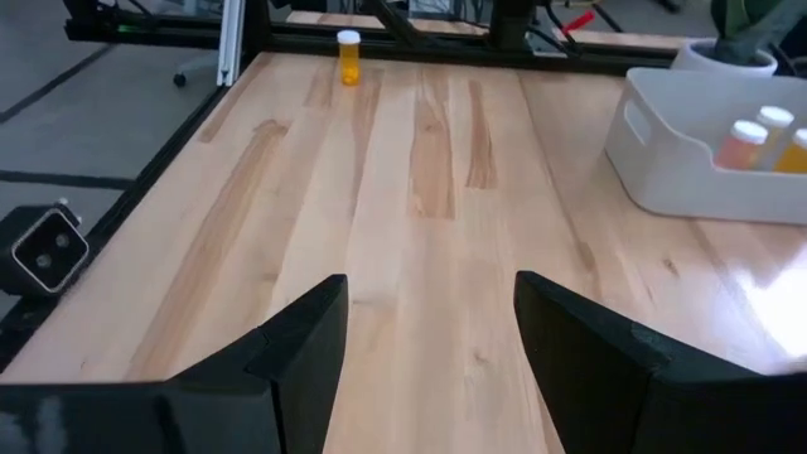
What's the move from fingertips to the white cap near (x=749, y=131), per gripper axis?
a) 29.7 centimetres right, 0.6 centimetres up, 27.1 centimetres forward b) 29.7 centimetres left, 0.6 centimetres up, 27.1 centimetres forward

a)

